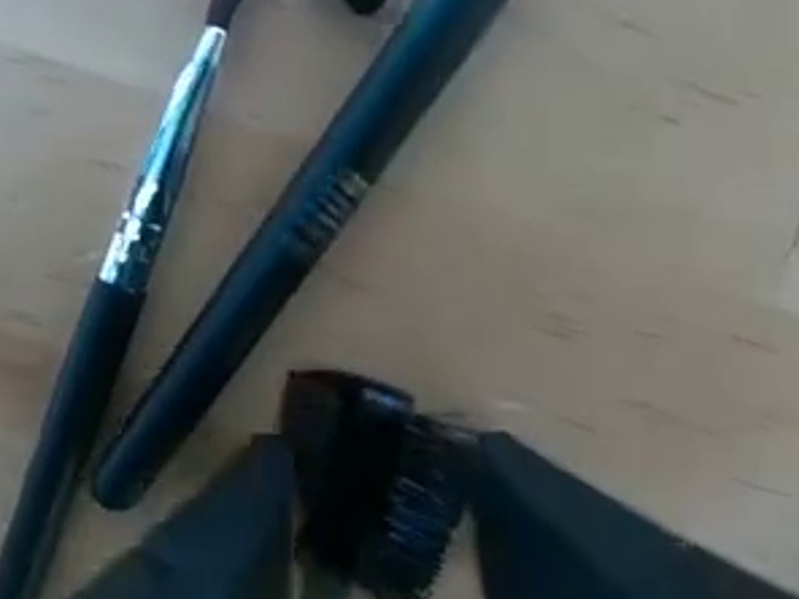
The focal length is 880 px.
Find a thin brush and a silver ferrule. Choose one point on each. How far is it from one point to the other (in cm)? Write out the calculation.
Thin brush: at (106, 327), depth ≈ 8.4 cm
Silver ferrule: at (147, 211), depth ≈ 8.3 cm
Difference across the image ≈ 1.2 cm
Depth difference = 8.4 - 8.3 = 0.1 cm
Straight-line distance = √(difference across the image² + depth difference²) = √(1.2² + 0.1²) = 1.2 cm
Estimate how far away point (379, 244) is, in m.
0.085
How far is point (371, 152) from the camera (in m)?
0.079
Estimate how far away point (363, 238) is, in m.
0.085
